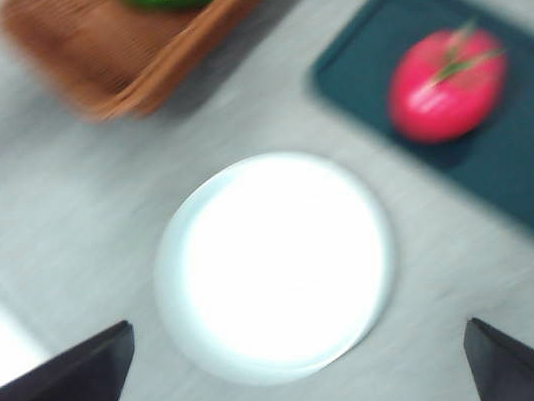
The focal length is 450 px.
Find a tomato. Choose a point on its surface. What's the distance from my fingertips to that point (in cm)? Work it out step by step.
Where the fingertips would meet: at (302, 333), depth ≈ 12.3 cm
Tomato: at (447, 82), depth ≈ 33.2 cm
Forward = object depth - fingertip depth = 33.2 - 12.3 = 20.9 cm
Right of the fingertips ≈ 10.8 cm
Down from the fingertips ≈ -13.5 cm
Total distance = √(forward² + right² + down²) = √(20.9² + 10.8² + (-13.5)²) = 27.1 cm
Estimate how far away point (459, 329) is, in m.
0.347
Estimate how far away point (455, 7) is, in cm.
41.9
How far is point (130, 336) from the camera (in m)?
0.125
